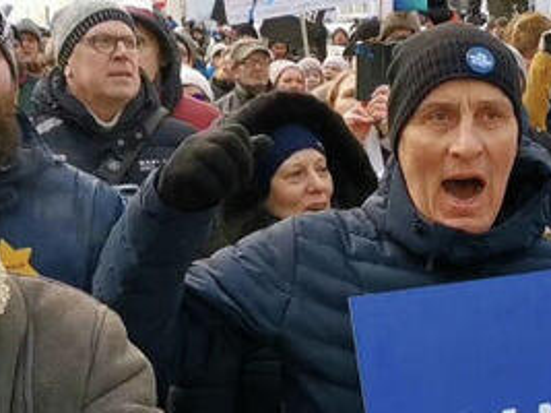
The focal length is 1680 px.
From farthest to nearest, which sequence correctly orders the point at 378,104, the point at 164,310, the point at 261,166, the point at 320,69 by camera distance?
the point at 320,69 > the point at 378,104 > the point at 261,166 > the point at 164,310

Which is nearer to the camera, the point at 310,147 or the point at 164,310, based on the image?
the point at 164,310

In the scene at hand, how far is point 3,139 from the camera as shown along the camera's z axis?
344 centimetres

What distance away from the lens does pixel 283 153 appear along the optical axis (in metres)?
4.34

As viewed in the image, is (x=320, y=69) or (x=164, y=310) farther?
(x=320, y=69)

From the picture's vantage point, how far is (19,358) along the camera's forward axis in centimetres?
213

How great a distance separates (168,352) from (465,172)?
56 centimetres

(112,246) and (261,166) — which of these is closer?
(112,246)

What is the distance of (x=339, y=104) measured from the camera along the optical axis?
680 centimetres

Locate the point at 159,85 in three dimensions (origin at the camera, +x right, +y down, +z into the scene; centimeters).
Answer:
(-41, -43, 596)

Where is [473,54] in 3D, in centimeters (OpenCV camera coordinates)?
(33, -25, 278)

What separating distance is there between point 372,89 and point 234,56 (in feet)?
15.3

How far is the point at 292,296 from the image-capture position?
2.75 m

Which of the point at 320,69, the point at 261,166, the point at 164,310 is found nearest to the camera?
the point at 164,310

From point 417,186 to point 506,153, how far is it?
0.16 meters

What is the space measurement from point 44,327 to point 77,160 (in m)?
2.88

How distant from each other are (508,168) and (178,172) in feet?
2.14

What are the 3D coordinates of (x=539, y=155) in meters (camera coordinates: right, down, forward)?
(0.45, -0.09, 2.86)

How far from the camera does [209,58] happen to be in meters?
16.4

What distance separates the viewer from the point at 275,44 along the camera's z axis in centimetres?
1713

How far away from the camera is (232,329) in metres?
2.75

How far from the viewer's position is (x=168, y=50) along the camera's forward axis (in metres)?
6.03

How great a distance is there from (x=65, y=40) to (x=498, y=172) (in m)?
2.62
